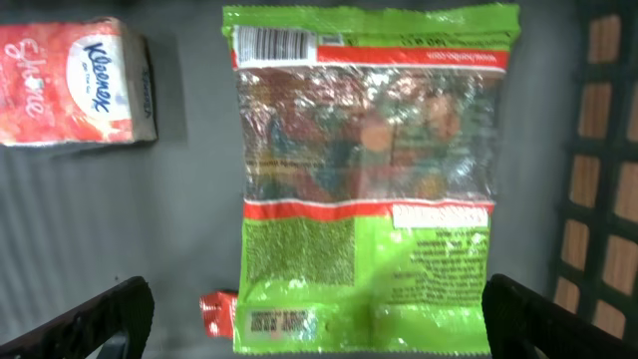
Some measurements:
Let me know the depth of the packet located at (74, 66). Use inches. Digits only. Answer: 5.5
What direction, left or right, puts the gripper in line with the packet located at (74, 66)? Answer: left
